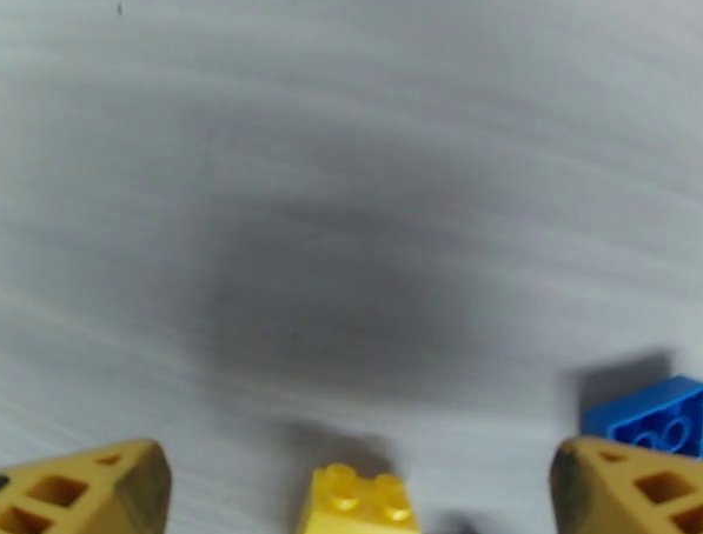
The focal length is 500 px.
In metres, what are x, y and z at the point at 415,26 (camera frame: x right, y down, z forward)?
(0.022, -0.081, 0.152)

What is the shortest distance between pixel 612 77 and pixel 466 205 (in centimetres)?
8.1

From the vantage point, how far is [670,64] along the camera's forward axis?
0.158 meters

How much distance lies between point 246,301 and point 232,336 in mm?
12

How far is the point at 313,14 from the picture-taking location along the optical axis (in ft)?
0.493

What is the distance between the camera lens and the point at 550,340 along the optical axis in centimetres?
15.6

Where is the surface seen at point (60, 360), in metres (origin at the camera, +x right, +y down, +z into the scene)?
(-0.102, 0.034, 0.147)

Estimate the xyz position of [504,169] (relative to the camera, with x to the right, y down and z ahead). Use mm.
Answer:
(50, -31, 155)

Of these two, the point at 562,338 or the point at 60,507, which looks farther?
the point at 562,338

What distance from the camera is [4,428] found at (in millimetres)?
146

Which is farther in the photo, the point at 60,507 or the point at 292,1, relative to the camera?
the point at 292,1

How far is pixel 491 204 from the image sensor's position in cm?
15.4

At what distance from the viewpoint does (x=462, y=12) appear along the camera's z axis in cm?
15.3

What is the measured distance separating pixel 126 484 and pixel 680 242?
0.194 m

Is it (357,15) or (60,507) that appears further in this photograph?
(357,15)

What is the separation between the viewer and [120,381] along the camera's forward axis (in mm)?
149

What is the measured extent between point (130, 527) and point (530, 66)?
17.8 cm

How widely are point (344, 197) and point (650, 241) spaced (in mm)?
115

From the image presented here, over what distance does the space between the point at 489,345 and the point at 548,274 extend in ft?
0.101

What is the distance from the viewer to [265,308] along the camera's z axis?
0.496ft

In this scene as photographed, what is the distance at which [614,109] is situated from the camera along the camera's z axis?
0.157 metres
